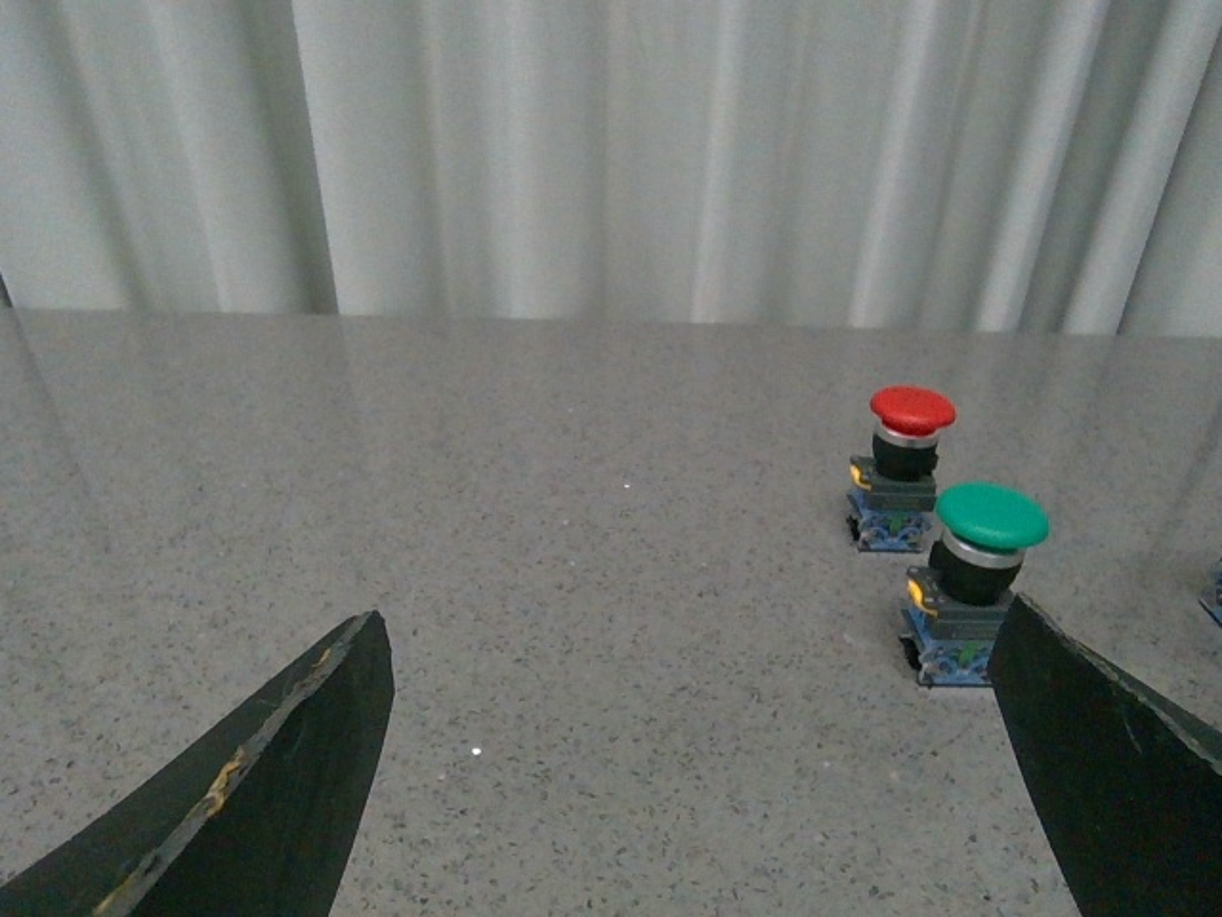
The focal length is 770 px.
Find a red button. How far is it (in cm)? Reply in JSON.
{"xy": [913, 411], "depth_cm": 34.6}
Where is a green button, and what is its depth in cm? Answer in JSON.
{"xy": [995, 516], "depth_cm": 27.2}
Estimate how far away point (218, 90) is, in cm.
59.0
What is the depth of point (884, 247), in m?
0.64
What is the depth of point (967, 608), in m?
0.28
